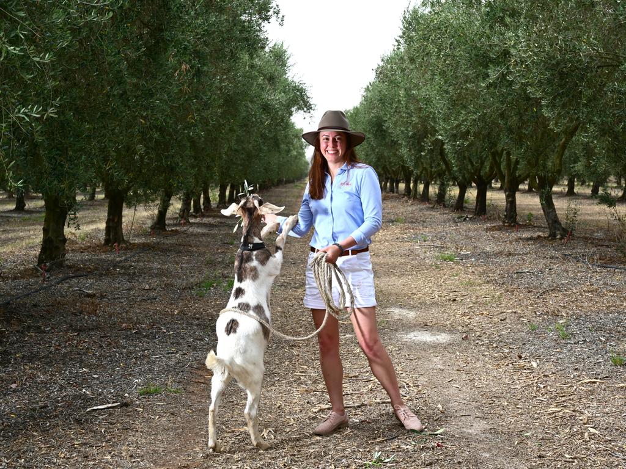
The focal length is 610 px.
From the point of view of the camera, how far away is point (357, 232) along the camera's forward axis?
16.9 feet

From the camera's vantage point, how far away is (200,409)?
254 inches

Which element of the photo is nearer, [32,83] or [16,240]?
[32,83]

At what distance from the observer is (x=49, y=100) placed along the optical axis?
730 cm

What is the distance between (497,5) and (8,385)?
47.1 feet

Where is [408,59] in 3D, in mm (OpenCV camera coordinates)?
(4477, -8197, 28562)

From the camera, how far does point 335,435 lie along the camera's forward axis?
5574mm

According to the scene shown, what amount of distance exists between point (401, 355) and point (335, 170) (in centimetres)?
379

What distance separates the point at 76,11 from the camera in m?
7.30

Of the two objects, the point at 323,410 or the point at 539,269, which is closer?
the point at 323,410

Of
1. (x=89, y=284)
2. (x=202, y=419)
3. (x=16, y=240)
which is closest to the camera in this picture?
(x=202, y=419)

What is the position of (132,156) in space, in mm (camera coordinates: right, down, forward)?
(-4019, -1734, 13578)

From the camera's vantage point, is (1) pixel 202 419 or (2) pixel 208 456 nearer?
(2) pixel 208 456

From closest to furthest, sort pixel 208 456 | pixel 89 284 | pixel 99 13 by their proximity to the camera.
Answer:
pixel 208 456 < pixel 99 13 < pixel 89 284

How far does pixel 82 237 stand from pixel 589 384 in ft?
62.1

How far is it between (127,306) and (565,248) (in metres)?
12.9

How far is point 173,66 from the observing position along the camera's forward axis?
1106 centimetres

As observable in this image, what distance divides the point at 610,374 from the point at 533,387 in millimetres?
1053

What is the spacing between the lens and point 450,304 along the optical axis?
38.3 ft

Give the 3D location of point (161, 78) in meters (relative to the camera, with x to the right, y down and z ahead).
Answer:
(-2.61, -2.69, 10.52)

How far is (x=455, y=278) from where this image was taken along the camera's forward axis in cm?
1444

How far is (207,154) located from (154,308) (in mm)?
10922

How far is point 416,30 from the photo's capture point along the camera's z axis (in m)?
24.1
